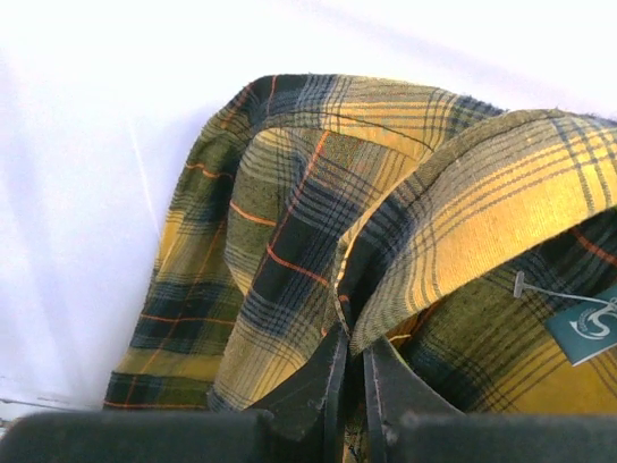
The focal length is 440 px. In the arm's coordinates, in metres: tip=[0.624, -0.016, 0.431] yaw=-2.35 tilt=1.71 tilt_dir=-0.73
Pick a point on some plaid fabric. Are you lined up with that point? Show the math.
Plaid fabric: at (381, 207)
Going straight down, the gripper lands at: (354, 333)
Error right in the picture ≈ -0.003 m
Error up in the picture ≈ 0.021 m
Picture right, in the arm's axes = (cos(yaw), sin(yaw)) = (cos(-2.35), sin(-2.35)) = (-0.703, -0.711)
Picture up, in the arm's axes = (-sin(yaw), cos(yaw)) = (0.711, -0.703)
Move = error right · picture right + error up · picture up = -0.003 · (-0.703, -0.711) + 0.021 · (0.711, -0.703) = (0.017, -0.013) m
Goal = tip + move = (0.624, -0.016) + (0.017, -0.013) = (0.641, -0.029) m
Distance to move = √(0.017² + (-0.013)²) = 0.021 m
Lined up (within 0.02 m)? 0.021 ≥ 0.02, so no
